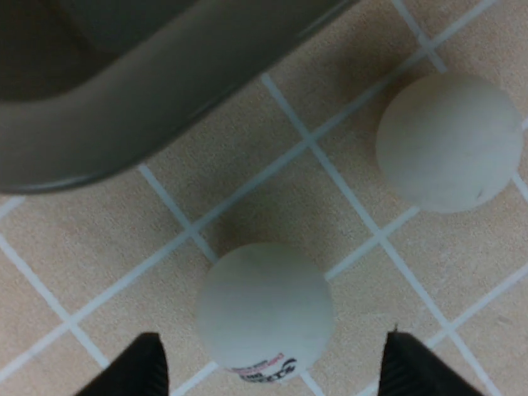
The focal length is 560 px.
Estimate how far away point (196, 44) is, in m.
0.084
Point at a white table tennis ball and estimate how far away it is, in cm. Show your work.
Position in the image: (449, 140)
Endpoints: (376, 143), (522, 143)
Span in pixels = 522 - 376 = 146 px
True span: about 3.8 cm
Depth = focal length * true span / span in pixels = 560 * 3.8 / 146 = 14.6 cm
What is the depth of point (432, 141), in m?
0.148
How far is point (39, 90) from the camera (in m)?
0.091
